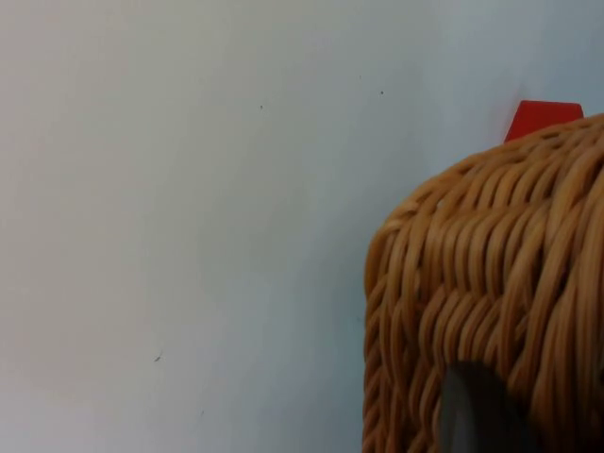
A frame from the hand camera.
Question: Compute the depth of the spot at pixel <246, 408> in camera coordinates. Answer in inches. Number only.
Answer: 12.3

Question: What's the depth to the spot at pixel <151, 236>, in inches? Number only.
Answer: 9.8

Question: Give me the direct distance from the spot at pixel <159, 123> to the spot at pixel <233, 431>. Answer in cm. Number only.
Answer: 16.6

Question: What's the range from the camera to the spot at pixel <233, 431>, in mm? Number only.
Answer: 309

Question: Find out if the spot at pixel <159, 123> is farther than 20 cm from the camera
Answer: yes

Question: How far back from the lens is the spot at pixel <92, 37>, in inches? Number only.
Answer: 8.5

